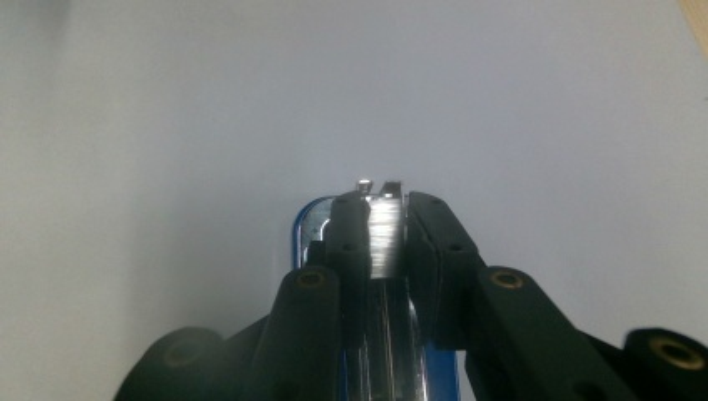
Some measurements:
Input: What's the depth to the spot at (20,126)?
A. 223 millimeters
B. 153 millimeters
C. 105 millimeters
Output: B
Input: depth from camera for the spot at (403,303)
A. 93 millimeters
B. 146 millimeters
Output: A
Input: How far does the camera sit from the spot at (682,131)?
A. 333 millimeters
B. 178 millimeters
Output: B
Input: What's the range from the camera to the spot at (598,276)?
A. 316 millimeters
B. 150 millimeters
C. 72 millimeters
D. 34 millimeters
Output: B
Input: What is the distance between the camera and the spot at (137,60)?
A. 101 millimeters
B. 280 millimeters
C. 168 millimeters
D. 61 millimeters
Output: C
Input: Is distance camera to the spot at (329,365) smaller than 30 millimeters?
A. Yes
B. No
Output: B
